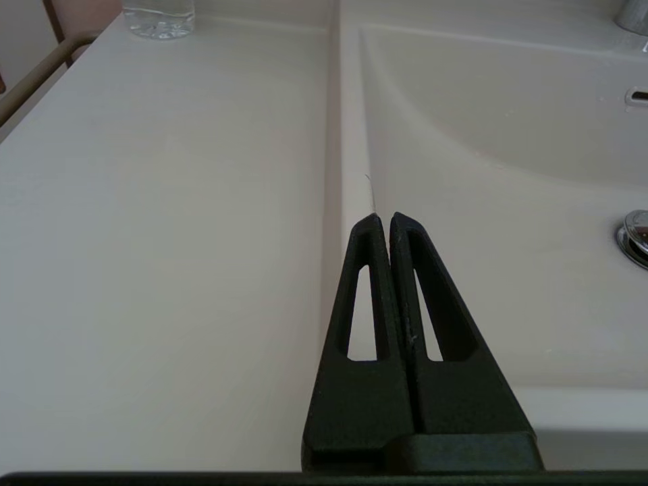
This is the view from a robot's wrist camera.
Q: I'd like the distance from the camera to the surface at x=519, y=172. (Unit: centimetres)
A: That's 43.0 cm.
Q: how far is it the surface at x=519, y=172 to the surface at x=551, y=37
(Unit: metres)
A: Approximately 0.125 m.
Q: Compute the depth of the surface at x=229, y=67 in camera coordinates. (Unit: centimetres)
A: Roughly 41.1 cm from the viewpoint.
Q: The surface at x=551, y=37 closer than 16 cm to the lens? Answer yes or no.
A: No.
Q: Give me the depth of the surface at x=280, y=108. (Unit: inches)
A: Its depth is about 14.6 in.
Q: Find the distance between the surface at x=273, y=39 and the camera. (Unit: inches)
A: It's 18.2 in away.
